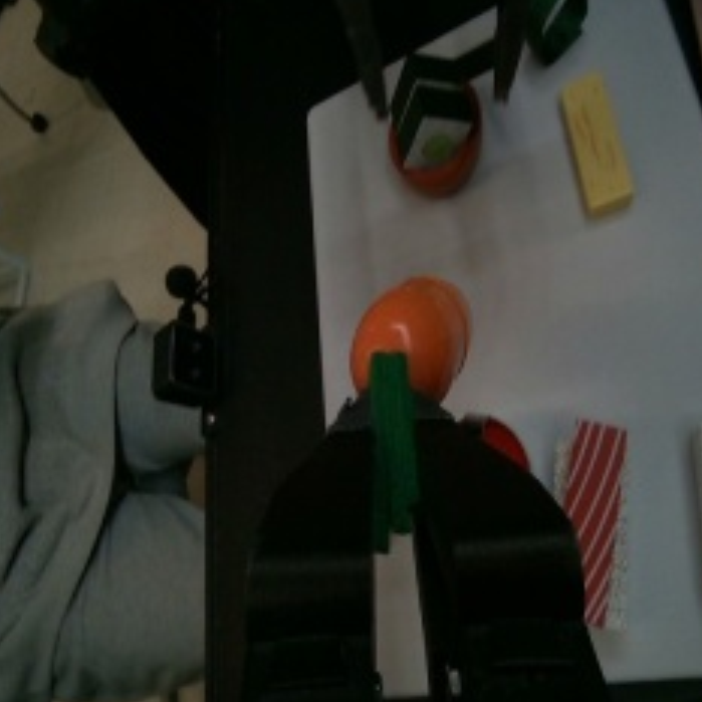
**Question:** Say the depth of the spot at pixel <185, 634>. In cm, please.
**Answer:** That's 65.6 centimetres.

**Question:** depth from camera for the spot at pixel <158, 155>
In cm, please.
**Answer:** It's about 80.6 centimetres away.

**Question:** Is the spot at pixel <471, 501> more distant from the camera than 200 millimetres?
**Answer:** no

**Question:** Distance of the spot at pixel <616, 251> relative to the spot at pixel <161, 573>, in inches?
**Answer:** About 25.2 inches, straight-line.

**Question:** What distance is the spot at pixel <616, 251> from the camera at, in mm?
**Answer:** 275 millimetres or so.

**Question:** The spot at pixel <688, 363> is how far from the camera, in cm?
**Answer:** It's about 24.5 centimetres away.

